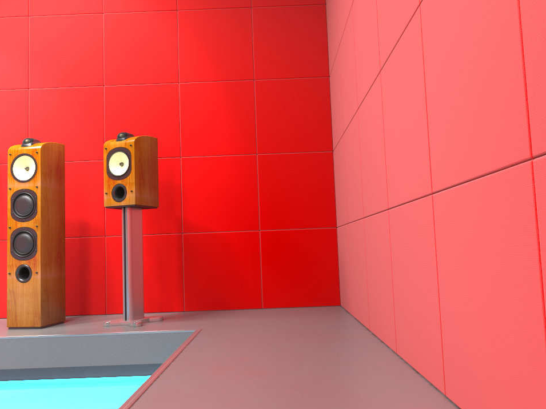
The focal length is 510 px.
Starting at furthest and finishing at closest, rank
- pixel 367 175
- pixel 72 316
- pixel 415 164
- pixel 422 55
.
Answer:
pixel 72 316
pixel 367 175
pixel 415 164
pixel 422 55

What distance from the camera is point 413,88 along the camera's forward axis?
1420 millimetres

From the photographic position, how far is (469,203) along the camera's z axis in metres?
1.04

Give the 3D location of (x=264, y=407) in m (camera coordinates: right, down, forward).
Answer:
(-0.02, 0.49, 1.21)

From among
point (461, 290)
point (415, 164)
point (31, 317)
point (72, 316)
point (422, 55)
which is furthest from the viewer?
point (72, 316)

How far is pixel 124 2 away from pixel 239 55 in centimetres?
86

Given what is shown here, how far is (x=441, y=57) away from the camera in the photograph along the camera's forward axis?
1.18m

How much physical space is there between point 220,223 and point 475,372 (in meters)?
2.38

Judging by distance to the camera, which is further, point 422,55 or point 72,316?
point 72,316

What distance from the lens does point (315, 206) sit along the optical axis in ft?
10.8

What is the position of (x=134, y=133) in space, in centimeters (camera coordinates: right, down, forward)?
(-91, -46, 333)

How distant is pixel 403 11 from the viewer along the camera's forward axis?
1.48 metres

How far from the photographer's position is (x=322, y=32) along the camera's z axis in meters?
3.39

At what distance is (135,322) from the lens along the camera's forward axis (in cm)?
265

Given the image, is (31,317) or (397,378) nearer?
(397,378)

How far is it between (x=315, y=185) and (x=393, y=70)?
1699mm

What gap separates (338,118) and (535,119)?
2.25 m

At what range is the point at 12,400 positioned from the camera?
2.26 meters

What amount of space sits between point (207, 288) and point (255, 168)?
829 millimetres

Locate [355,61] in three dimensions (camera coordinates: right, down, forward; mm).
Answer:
(380, -659, 2347)

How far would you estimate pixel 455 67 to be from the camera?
43.0 inches

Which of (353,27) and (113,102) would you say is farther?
(113,102)

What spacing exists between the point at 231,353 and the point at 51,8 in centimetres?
278
